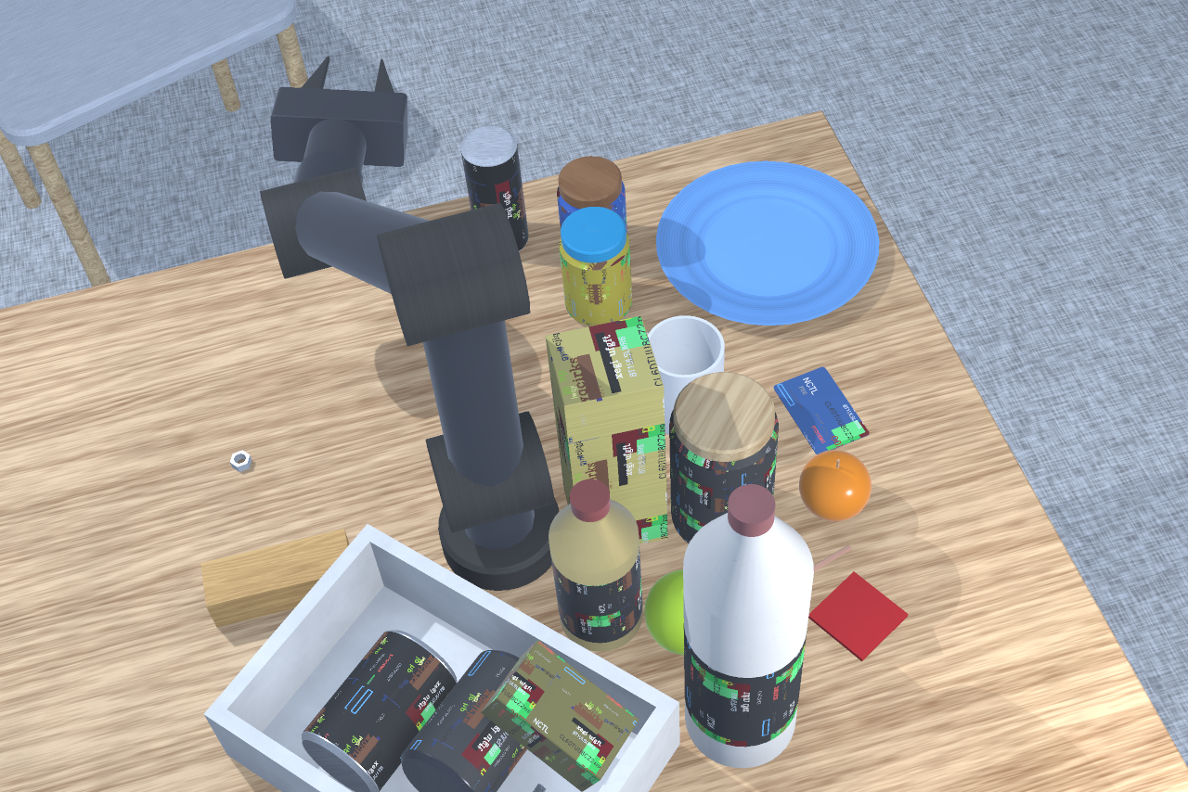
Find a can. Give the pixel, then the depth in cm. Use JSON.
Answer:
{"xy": [496, 175], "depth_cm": 144.8}

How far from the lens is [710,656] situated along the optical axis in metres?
1.078

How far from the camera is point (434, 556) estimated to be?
133.8cm

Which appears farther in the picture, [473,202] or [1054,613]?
[473,202]

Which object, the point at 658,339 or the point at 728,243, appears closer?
the point at 658,339

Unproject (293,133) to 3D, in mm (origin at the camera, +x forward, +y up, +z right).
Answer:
(1460, 248, -282)

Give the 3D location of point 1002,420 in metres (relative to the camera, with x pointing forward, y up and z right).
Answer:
(2.250, -0.036, 0.593)

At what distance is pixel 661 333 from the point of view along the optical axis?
54.09 inches

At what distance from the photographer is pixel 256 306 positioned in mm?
1521

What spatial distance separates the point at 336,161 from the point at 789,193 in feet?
1.514

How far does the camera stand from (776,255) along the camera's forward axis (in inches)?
59.85

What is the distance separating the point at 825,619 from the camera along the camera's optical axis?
4.194 ft

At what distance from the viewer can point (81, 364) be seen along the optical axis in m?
1.488

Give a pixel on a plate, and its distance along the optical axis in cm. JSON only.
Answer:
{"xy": [768, 243], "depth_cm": 153.0}

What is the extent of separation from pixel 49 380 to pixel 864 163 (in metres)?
1.510

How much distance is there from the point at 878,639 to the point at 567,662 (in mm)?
260

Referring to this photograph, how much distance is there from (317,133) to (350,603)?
445mm

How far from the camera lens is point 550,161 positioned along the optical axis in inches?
103.03

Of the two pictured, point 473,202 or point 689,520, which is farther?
point 473,202
